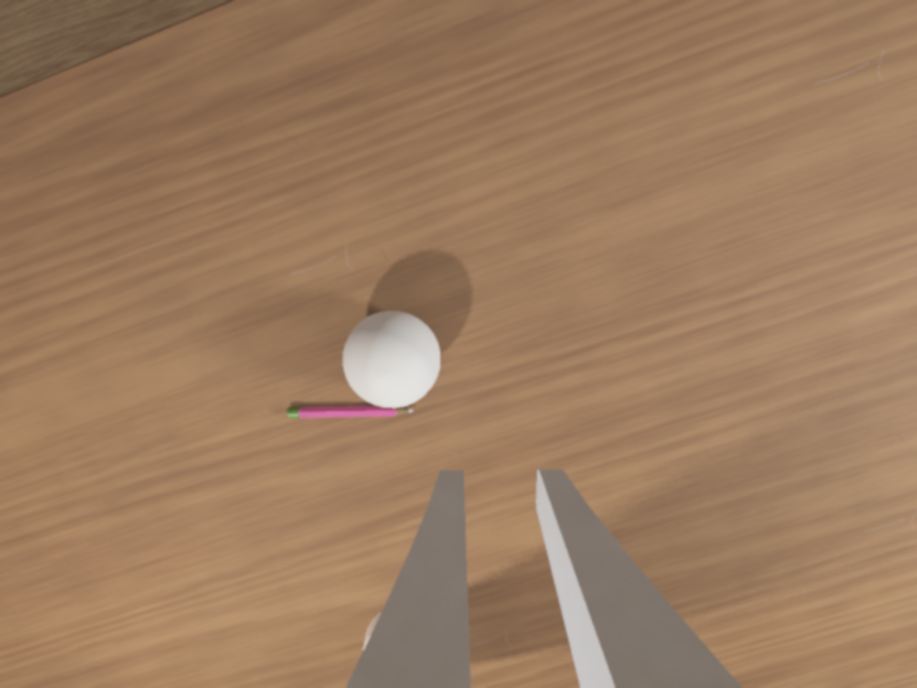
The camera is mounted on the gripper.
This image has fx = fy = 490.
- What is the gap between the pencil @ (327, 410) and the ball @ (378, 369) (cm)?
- around 2.4 cm
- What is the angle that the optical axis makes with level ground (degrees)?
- around 72 deg
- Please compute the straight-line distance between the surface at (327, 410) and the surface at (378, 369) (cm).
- around 9.5 cm
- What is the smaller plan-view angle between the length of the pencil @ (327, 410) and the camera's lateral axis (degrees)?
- around 0 deg
